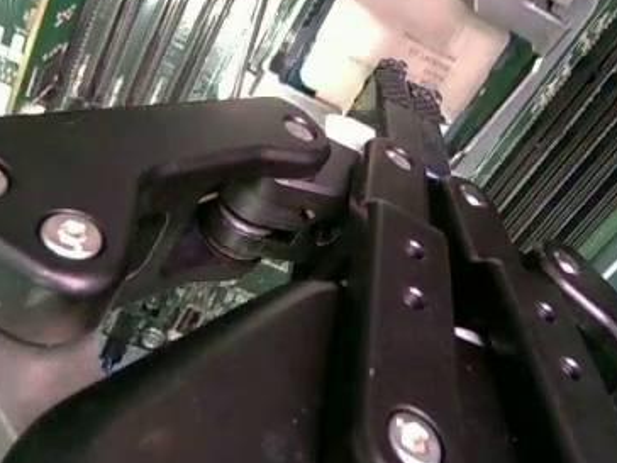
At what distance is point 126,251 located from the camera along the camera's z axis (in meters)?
0.075

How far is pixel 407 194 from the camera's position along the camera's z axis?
11.0 cm

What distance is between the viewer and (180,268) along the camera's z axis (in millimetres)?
104

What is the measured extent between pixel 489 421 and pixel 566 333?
0.064 feet

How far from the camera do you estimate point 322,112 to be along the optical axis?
17.7 centimetres

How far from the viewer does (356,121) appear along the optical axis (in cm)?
15.3

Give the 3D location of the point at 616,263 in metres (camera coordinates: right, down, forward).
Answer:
(0.094, 0.010, 0.204)

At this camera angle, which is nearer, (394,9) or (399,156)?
(399,156)

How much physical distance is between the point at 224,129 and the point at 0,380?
0.048 meters

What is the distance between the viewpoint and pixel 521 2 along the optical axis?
148 mm

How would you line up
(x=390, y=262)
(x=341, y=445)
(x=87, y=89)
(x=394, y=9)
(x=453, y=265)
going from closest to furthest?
(x=341, y=445) → (x=390, y=262) → (x=453, y=265) → (x=394, y=9) → (x=87, y=89)

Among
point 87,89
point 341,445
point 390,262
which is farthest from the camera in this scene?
point 87,89

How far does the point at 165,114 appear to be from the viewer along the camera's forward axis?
98 mm

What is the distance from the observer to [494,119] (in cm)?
18.1

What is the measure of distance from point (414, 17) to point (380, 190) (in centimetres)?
7.2

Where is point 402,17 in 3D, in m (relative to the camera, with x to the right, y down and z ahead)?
(0.023, -0.052, 0.159)

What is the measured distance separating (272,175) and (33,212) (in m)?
0.042

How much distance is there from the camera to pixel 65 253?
0.069 meters

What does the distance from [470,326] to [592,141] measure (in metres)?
0.108

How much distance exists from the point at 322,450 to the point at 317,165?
5.5 cm

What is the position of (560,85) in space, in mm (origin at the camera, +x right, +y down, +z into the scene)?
(68, -39, 175)

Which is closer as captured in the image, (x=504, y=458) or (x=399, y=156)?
(x=504, y=458)

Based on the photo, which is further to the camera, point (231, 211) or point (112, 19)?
point (112, 19)
